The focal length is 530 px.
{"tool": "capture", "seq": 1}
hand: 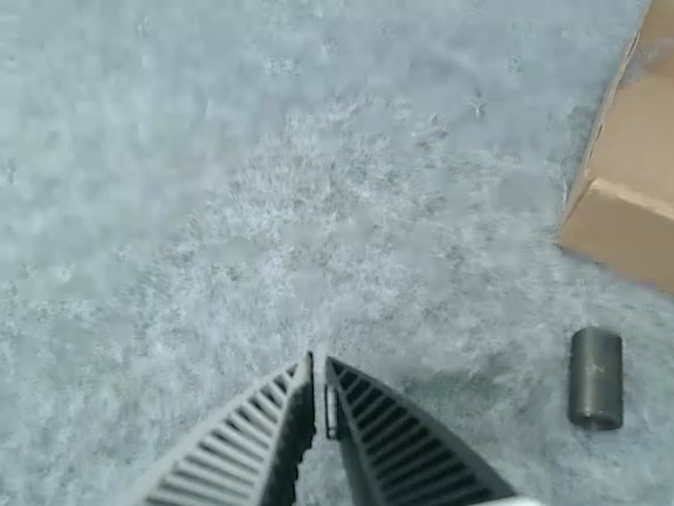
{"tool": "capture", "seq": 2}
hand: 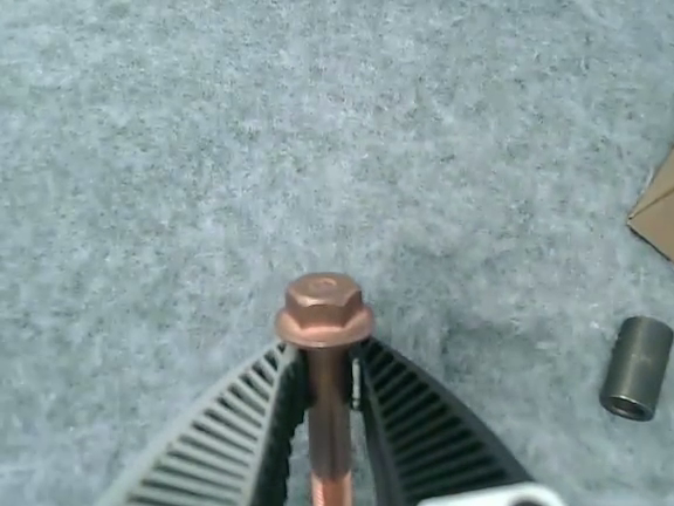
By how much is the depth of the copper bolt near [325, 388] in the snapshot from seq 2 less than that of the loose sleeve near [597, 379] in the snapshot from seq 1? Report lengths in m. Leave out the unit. 0.068
